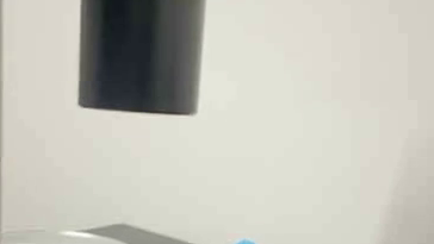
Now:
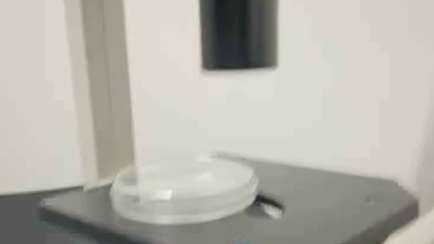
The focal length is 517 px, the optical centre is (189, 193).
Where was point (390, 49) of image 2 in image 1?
[361, 44]
